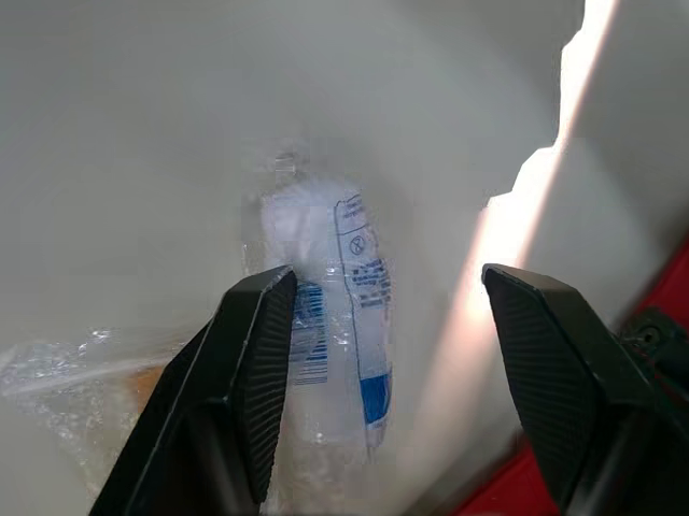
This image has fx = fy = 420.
<question>Let me know the depth of the spot at pixel x=426, y=105.
A. 402 mm B. 123 mm C. 223 mm D. 68 mm</question>
<answer>B.</answer>
<question>is the spot at pixel x=437, y=339 further away than 90 mm from cam
A. Yes B. No</question>
<answer>A.</answer>
<question>Depth of the spot at pixel x=669, y=320 from the viewer?
A. 64 mm B. 130 mm</question>
<answer>B.</answer>
<question>Range to the spot at pixel x=641, y=252?
A. 42 mm B. 138 mm C. 23 mm D. 76 mm</question>
<answer>B.</answer>
<question>At what distance from the camera does the spot at pixel x=385, y=370 appear?
A. 268 mm B. 170 mm C. 108 mm</question>
<answer>C.</answer>
<question>Which one is closer to the lens, the spot at pixel x=346, y=356 or the spot at pixel x=603, y=332, in this image?
A. the spot at pixel x=603, y=332 B. the spot at pixel x=346, y=356</question>
<answer>A.</answer>
<question>How far off is the spot at pixel x=385, y=370 from the spot at pixel x=426, y=105?
A. 48 mm B. 30 mm C. 18 mm D. 77 mm</question>
<answer>D.</answer>
